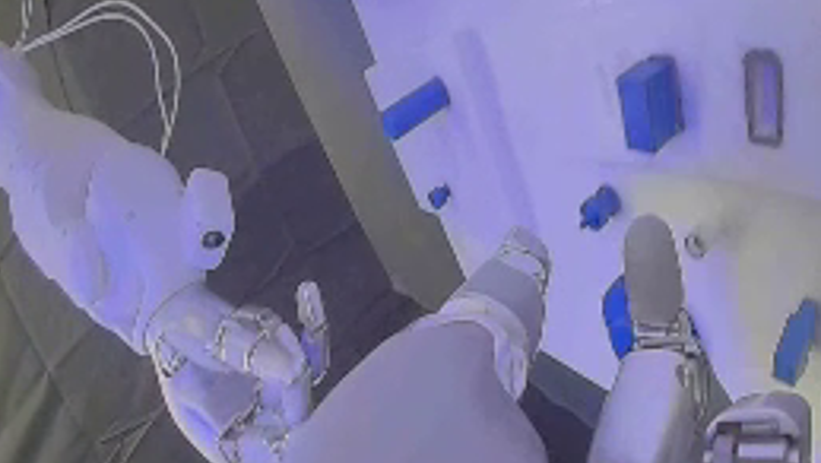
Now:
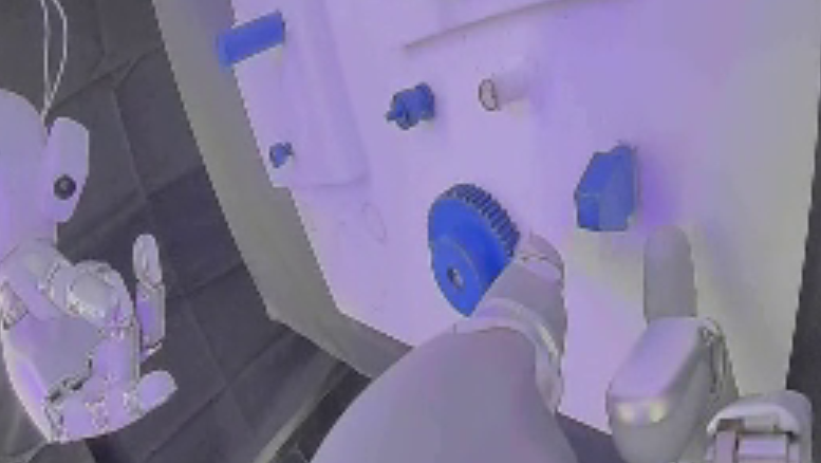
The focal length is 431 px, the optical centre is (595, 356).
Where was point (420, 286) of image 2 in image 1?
[585, 331]
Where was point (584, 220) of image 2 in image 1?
[780, 374]
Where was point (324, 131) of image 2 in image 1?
[496, 197]
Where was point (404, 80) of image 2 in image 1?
[593, 186]
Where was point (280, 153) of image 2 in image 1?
[439, 196]
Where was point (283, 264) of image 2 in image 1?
[420, 262]
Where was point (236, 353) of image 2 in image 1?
[354, 316]
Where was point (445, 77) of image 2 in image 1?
[639, 193]
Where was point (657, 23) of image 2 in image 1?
out of view
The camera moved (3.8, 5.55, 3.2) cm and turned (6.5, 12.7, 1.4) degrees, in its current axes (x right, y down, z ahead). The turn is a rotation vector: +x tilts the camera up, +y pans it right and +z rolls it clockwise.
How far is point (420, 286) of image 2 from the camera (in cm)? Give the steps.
Same point in image 1: (585, 331)
Lens distortion: too large to triangulate
Depth by eye: about 25.9 cm
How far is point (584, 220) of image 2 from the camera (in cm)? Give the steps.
Same point in image 1: (780, 374)
Lens distortion: too large to triangulate
Depth by eye: about 12.7 cm
